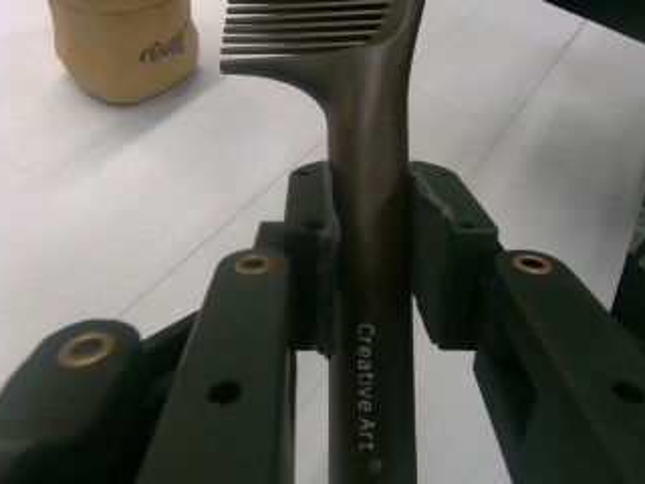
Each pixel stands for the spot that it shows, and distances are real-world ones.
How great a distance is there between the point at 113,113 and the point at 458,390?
0.257 m

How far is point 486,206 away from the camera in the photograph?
0.276 meters

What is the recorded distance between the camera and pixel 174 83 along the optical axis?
0.291m

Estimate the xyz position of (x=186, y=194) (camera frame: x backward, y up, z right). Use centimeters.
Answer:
(-25.1, 2.7, -7.7)

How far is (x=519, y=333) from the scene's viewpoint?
0.066 m

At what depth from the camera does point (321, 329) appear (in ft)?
0.275

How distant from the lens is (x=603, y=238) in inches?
10.77

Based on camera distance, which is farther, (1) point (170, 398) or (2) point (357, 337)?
(2) point (357, 337)

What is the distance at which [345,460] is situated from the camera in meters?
0.084

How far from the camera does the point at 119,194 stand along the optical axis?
0.244m

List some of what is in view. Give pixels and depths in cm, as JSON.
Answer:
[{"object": "tan pot", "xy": [125, 47], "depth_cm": 25.0}]

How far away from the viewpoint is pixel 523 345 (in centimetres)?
6.4

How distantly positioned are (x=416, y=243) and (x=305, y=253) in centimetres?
2.8

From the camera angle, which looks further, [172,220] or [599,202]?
[599,202]

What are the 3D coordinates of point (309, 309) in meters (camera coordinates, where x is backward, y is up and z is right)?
(-0.083, -0.013, -0.002)

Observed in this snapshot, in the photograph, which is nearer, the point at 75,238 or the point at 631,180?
the point at 75,238

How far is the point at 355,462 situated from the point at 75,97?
0.948 feet

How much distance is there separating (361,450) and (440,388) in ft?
0.442
